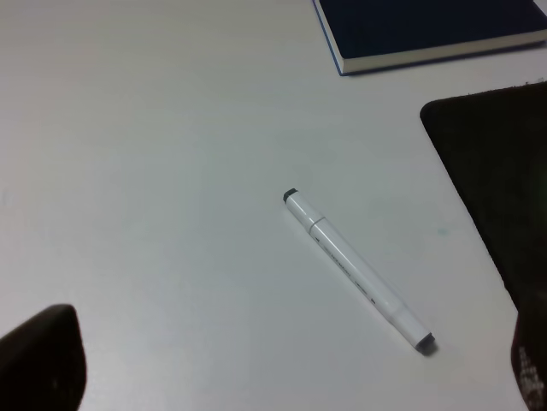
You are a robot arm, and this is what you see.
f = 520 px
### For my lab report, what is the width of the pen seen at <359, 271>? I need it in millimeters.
around 17 mm

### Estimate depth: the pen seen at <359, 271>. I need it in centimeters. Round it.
around 39 cm

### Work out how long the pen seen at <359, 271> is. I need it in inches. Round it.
around 6 in

